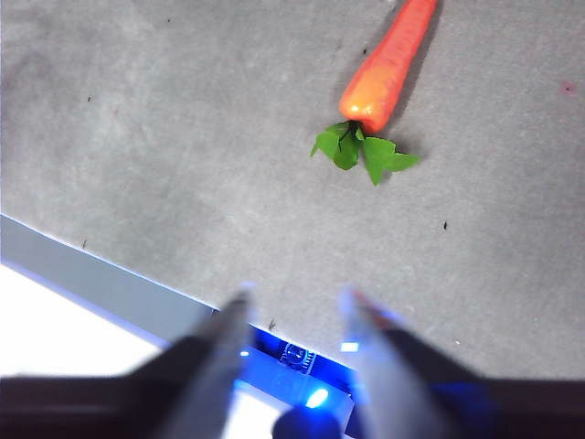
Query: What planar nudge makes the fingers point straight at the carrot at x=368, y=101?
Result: 5.3 cm right and 4.2 cm up
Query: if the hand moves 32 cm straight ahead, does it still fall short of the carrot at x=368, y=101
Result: no
